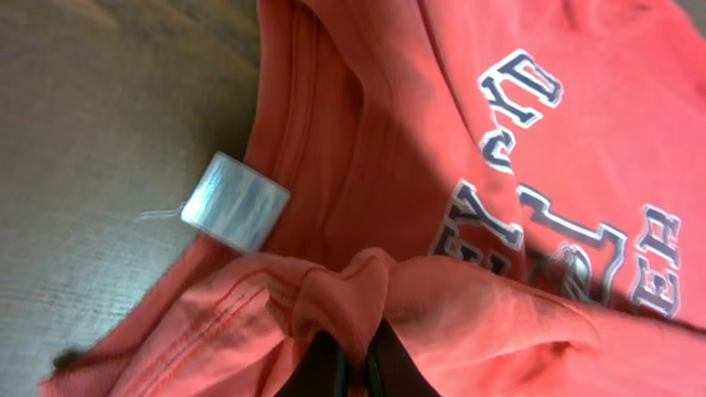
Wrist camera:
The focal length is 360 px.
What's the minimum gripper opening that fits around the small white tag seen at (235, 201)? 3.7 cm
How far away does the navy-and-white lettering seen at (534, 202) sit from the point where this was shot? 22.8 cm
The bare wooden table seen at (99, 121) or the red-orange T-shirt seen at (375, 131), which one's closer? the bare wooden table
